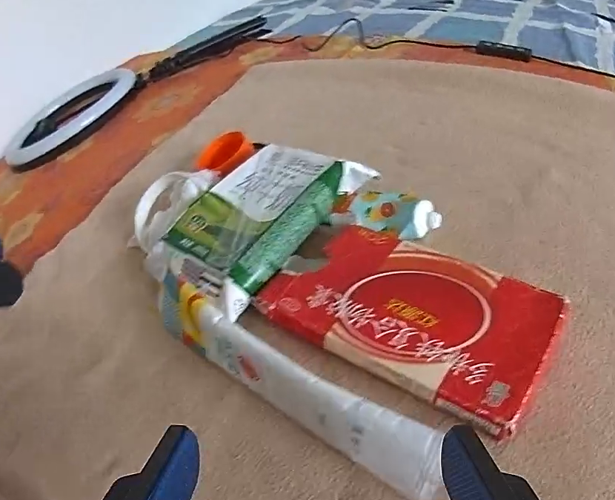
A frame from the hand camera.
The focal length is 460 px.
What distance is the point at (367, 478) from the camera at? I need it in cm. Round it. 18 cm
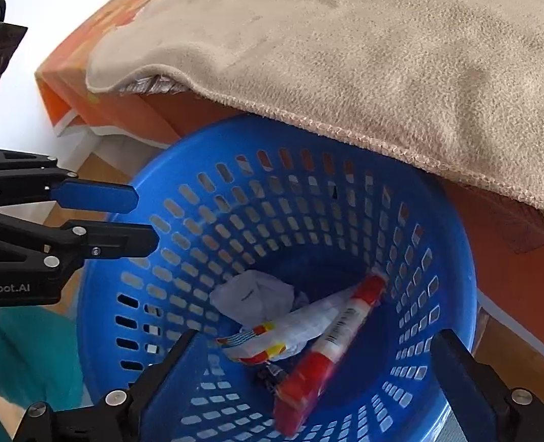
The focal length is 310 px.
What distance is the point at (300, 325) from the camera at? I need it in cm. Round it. 30 cm
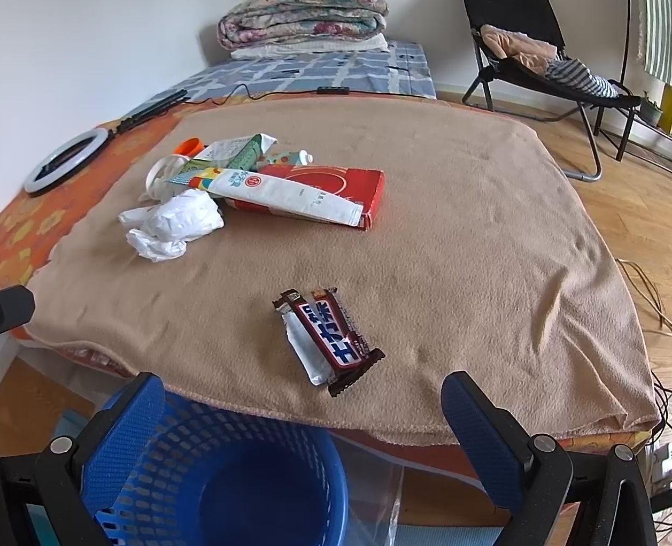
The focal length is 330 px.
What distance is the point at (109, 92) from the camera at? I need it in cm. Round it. 76 cm
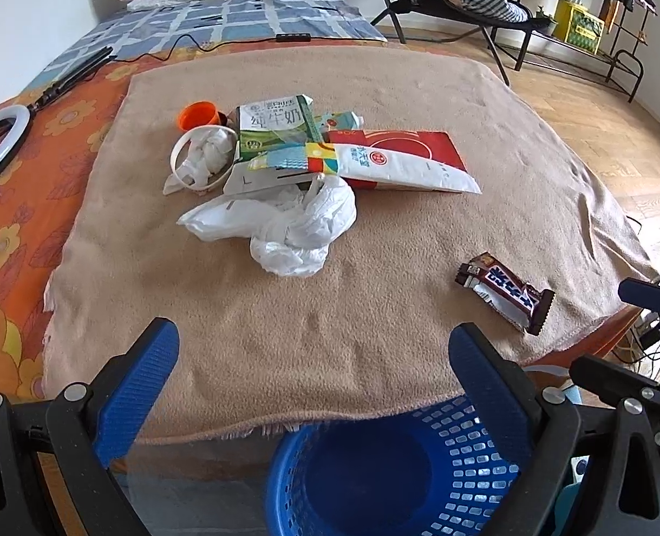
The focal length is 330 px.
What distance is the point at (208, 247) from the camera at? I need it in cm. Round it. 25 cm
